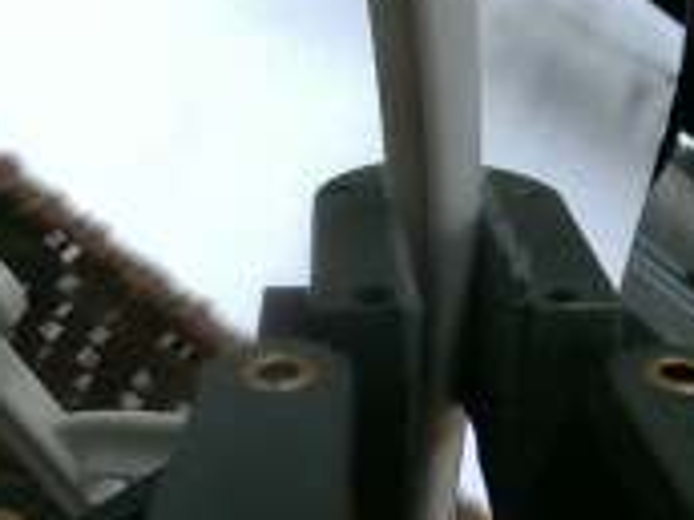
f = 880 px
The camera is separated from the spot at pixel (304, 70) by 44.2 cm.
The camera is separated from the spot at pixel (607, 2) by 64.2 cm.
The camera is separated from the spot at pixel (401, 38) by 9.3 cm.
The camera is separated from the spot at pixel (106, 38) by 39.2 cm.
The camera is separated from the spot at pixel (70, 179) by 34.1 cm.
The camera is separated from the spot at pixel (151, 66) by 39.5 cm.
